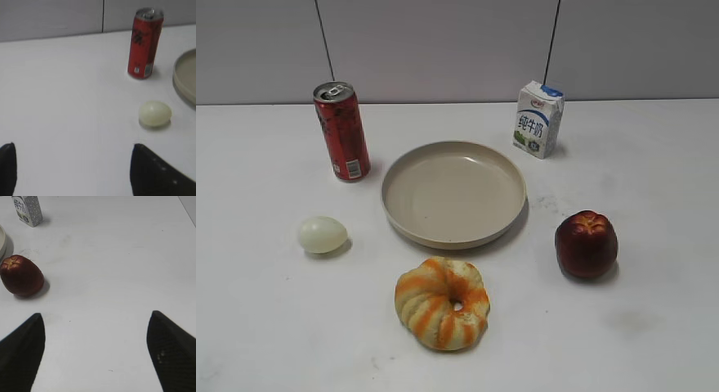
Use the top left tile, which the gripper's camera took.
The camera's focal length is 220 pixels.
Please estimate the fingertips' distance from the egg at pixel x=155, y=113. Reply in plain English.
The Euclidean distance from the gripper fingertips to the egg at pixel x=155, y=113 is 12.5 inches.
